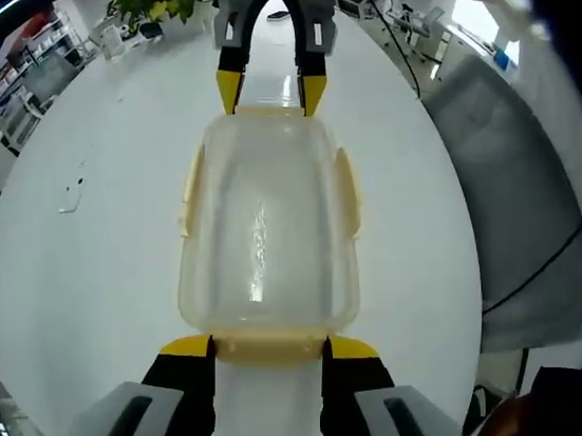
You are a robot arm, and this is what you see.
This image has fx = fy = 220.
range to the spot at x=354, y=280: 195 millimeters.
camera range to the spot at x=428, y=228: 223 millimeters.
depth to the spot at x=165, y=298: 181 millimeters.
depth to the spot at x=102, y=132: 284 millimeters.
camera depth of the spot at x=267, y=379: 157 millimeters.
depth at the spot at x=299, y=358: 102 millimeters.
